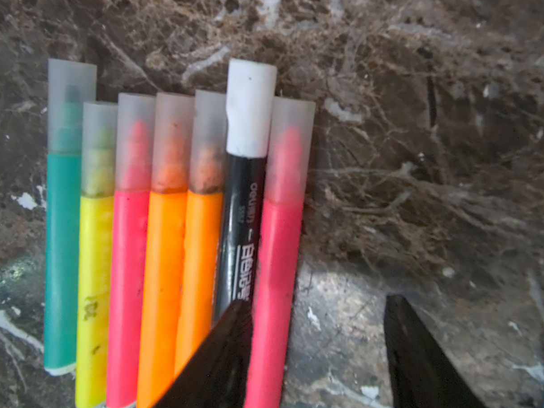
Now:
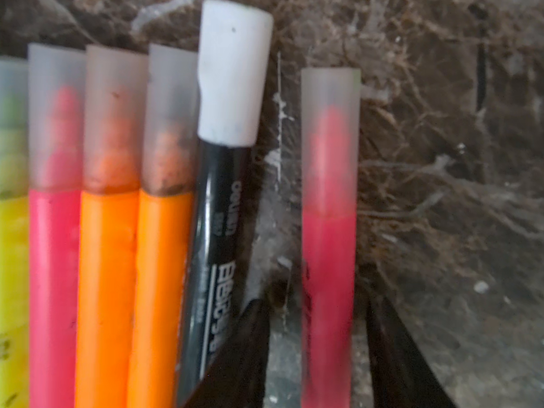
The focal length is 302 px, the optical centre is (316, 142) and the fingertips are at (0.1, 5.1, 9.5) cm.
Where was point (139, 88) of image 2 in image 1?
[189, 120]
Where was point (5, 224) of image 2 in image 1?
[98, 216]
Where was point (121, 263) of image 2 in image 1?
[174, 244]
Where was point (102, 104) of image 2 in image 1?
[165, 131]
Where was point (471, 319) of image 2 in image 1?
[443, 301]
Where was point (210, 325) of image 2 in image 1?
[236, 293]
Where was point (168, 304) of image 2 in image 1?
[205, 277]
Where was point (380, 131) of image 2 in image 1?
[357, 144]
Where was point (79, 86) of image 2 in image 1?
[150, 120]
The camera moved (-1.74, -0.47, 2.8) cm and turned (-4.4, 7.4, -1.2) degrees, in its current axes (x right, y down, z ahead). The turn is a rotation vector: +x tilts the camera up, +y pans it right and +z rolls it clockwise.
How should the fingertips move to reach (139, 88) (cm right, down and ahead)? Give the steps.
Same point in image 1: (189, 120)
Lens distortion: small
Without the rotation = (189, 120) rotated by (4.4, -7.4, 1.2) degrees = (139, 91)
Disparity in y = 91 - 88 = 3 px, too small to triangulate
Estimated depth ≈ 7.8 cm
Right of the camera = (x - centre x) * depth / focal length = (139 - 316) * 7.8 / 302 = -4.6 cm
Down from the camera = (y - centre y) * depth / focal length = (88 - 142) * 7.8 / 302 = -1.4 cm
From the fingertips = (right, down, depth) - fingertips = (-4.6, -1.4, 7.8) - (0.1, 5.1, 9.5) = (-4.7, -6.5, -1.7) cm
Between the fingers? no
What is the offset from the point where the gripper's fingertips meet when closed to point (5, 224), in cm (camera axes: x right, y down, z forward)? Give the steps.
Same point in image 1: (98, 216)
Lens distortion: small
Without the rotation = (98, 216) rotated by (4.4, -7.4, 1.2) degrees = (35, 193)
Disparity in y = 193 - 224 = -31 px
Pixels from centre = 193 - 142 = 51 px
Depth = (focal length * move down - pixels from centre * move ahead) / disparity = (302 * (-0.47) - 51 * 2.8) / (-31) = (-141.94 - 142.8) / (-31) = -284.74 / (-31) = 9.2 cm
Right of the camera ≈ -9.5 cm
Down from the camera ≈ 2.3 cm
From the fingertips = (right, down, depth) - fingertips = (-9.5, 2.3, 9.2) - (0.1, 5.1, 9.5) = (-9.6, -2.8, -0.3) cm
Between the fingers? no
